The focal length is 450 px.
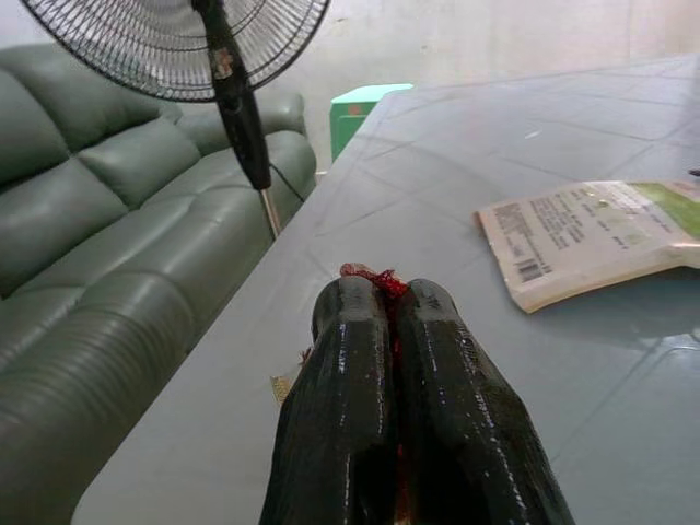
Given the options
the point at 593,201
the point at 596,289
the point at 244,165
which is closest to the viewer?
the point at 596,289

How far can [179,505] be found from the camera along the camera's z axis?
0.17 m

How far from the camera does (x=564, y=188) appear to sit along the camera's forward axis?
304mm

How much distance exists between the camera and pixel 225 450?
190 millimetres

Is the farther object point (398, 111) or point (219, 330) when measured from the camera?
point (398, 111)

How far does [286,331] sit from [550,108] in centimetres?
48.2

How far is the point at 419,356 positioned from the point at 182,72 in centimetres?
72.7

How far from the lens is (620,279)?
8.60 inches

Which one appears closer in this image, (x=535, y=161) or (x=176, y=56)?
(x=535, y=161)

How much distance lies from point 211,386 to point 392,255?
147mm

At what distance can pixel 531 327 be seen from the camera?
0.734 feet

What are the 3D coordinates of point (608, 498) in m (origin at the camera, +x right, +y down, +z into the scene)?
(0.085, 0.079, 0.147)

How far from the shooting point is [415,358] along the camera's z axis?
0.07m

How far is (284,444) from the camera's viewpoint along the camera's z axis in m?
0.06

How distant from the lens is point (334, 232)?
356mm

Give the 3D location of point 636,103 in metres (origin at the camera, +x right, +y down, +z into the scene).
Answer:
(0.335, -0.188, 0.522)

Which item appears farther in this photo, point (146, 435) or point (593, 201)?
point (593, 201)

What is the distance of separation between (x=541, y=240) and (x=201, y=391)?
0.21 metres

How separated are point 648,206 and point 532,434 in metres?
0.26

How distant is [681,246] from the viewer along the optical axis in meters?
0.22

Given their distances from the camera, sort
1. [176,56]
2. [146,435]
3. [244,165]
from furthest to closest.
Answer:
1. [244,165]
2. [176,56]
3. [146,435]

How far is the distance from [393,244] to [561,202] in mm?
116

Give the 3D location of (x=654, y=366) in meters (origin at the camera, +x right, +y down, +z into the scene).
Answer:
(0.130, 0.045, 0.190)
